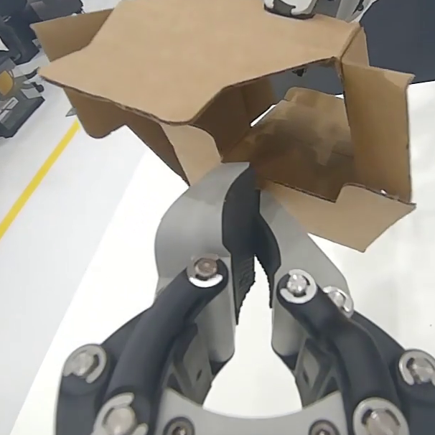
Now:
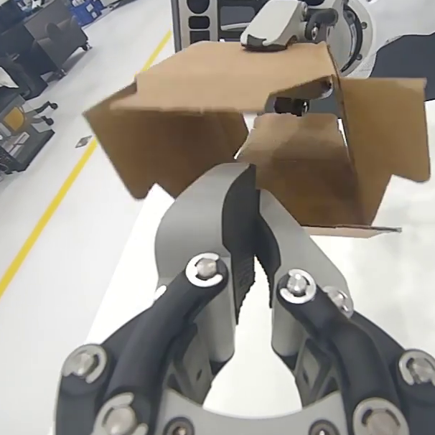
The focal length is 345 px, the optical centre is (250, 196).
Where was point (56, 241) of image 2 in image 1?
[42, 210]
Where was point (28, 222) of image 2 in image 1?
[14, 190]
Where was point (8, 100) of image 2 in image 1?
out of view
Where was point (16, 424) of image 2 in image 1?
out of view
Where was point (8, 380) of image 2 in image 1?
out of view
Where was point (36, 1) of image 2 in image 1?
out of view
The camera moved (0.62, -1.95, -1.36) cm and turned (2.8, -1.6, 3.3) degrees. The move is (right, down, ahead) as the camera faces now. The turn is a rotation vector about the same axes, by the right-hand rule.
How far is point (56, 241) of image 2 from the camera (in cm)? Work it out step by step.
In image 1: (42, 210)
Lens distortion: small
Corrected for the turn = (42, 210) rotated by (-2.8, 1.6, -3.3) degrees = (56, 238)
Shift in y = 238 - 241 = -3 px, too small to triangulate
Depth by eye ≈ 186.3 cm
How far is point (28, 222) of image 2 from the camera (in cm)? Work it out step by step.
In image 1: (14, 190)
Lens distortion: too large to triangulate
Depth by eye ≈ 209.5 cm
